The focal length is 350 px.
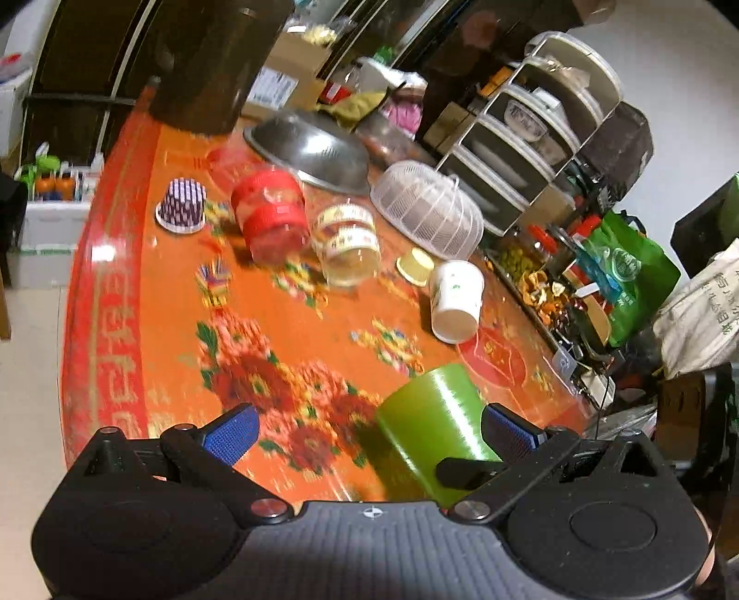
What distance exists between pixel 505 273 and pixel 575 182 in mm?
597

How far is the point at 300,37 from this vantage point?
472 mm

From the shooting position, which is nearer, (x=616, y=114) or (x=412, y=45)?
(x=616, y=114)

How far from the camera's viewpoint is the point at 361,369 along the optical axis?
292 millimetres

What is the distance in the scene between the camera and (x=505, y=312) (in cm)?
60.5

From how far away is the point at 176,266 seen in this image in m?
0.242

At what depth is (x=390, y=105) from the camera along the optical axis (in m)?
0.687

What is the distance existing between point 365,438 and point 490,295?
1.511 feet

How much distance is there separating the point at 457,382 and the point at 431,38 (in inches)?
54.78

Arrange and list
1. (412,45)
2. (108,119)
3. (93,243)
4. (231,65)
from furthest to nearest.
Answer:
(412,45) → (108,119) → (231,65) → (93,243)

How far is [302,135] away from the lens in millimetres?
478

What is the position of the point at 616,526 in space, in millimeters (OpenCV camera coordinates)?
(47, 38, 44)

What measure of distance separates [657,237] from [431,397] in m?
1.459

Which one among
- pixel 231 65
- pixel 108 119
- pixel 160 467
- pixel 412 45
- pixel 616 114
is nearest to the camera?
pixel 160 467

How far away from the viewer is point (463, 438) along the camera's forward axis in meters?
0.192

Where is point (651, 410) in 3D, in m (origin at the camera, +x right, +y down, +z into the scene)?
(0.688, 0.204, 0.611)

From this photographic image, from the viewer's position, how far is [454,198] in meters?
0.539

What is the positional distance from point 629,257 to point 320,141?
1041mm

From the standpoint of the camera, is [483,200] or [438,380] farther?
[483,200]

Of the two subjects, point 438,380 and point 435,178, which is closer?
point 438,380

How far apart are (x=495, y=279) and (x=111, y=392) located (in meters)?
0.711

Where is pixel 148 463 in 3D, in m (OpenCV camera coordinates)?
(-0.066, 0.040, 0.080)

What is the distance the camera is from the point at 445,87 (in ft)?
4.104
